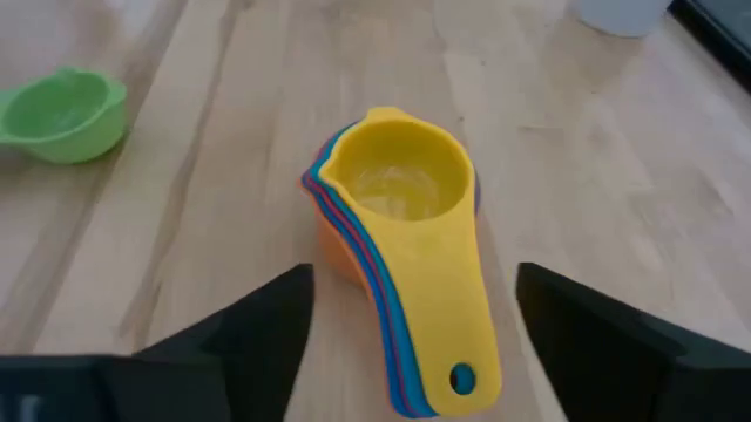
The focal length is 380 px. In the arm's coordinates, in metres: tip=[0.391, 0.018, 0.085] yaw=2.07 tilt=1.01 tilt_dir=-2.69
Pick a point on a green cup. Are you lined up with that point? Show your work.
Green cup: pixel (63, 111)
Spot straight below the gripper: (398, 320)
Gap right in the image ~ -0.200 m
Gap up in the image ~ 0.136 m
Image right, in the arm's axes = (cos(yaw), sin(yaw)) = (cos(2.07), sin(2.07)) = (-0.479, 0.878)
Image up, in the arm's axes = (-sin(yaw), cos(yaw)) = (-0.878, -0.479)
Move = gap right * image right + gap up * image up = -0.200 * (-0.479, 0.878) + 0.136 * (-0.878, -0.479) = (-0.024, -0.241) m
New position = tip + move = (0.391, 0.018) + (-0.024, -0.241) = (0.367, -0.223) m
Length of the move = sqrt((-0.024)**2 + (-0.241)**2) = 0.242 m
Lined up (within 0.02 m)? 0.242 >= 0.02, so no
